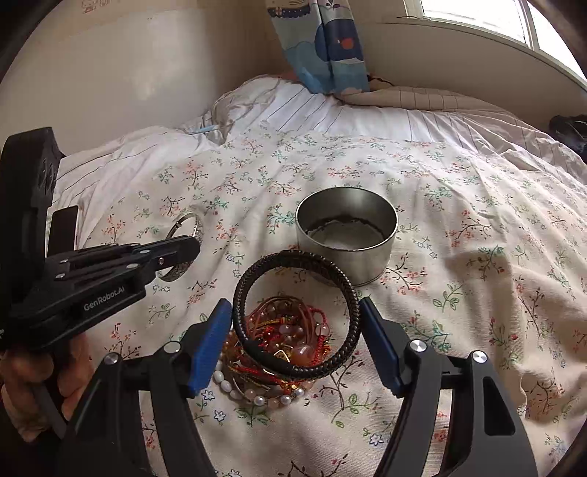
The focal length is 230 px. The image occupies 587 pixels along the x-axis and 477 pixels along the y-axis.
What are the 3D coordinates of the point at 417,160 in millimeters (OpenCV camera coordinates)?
(236, -166, 366)

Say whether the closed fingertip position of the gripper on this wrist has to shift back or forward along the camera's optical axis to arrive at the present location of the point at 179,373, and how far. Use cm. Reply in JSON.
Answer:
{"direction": "back", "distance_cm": 6.6}

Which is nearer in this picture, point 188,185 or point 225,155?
point 188,185

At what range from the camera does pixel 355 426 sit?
10.8 centimetres

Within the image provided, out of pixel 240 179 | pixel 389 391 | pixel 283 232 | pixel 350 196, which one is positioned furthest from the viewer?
pixel 240 179

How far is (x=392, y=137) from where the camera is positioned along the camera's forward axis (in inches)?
19.11

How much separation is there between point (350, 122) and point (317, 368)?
691mm

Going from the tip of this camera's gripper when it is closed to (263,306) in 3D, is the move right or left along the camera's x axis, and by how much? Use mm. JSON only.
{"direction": "left", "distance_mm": 29}

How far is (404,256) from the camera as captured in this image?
0.219m

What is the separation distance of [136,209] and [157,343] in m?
0.262

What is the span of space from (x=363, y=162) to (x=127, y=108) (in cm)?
78.1

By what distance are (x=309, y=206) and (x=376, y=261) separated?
94 mm

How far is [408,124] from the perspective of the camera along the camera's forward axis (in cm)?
52.8

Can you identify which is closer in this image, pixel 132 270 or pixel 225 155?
pixel 132 270

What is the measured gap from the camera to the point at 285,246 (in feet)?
0.835

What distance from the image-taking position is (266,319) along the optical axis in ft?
0.613

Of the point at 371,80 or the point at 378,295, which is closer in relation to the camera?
the point at 378,295

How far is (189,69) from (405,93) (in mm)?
852

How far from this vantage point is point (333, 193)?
245 millimetres

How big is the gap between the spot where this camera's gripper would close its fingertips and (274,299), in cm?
7.3

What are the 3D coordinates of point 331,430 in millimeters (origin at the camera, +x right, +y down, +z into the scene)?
(23, 118, 108)

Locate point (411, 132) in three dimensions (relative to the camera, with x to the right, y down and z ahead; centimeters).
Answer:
(31.1, -30.3, 48.8)

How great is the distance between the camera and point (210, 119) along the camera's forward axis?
708 millimetres

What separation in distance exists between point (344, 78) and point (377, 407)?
3.264 ft

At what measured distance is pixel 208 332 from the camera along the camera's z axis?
0.279 ft

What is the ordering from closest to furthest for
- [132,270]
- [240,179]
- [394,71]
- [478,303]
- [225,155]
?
1. [132,270]
2. [478,303]
3. [240,179]
4. [225,155]
5. [394,71]

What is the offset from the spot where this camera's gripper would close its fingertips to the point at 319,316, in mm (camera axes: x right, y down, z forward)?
(19, 21, 50)
